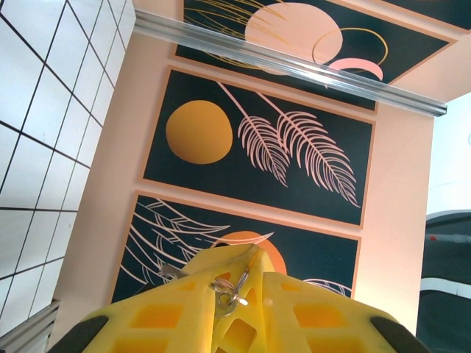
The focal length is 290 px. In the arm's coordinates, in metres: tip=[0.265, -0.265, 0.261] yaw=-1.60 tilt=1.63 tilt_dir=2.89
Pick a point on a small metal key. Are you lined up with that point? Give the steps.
Small metal key: at (227, 290)
Where the gripper would land if lowered straight down: left of the image
Offset right in the image ≈ -0.012 m (measured in the arm's xy plane; from this camera angle, the point appears right of the landing spot)
Offset up in the image ≈ -0.004 m
Image right, in the arm's axes = (cos(yaw), sin(yaw)) = (cos(-1.60), sin(-1.60)) = (-0.029, -1.000)
Image up, in the arm's axes = (-sin(yaw), cos(yaw)) = (1.000, -0.029)
Move = offset right × image right + offset up × image up = -0.012 × (-0.029, -1.000) + (-0.004) × (1.000, -0.029) = (-0.004, 0.012) m
New position = tip + move = (0.265, -0.265) + (-0.004, 0.012) = (0.261, -0.253) m
Distance to move = √((-0.004)² + 0.012²) = 0.013 m
Lined up (within 0.02 m)? 0.013 < 0.02, so yes
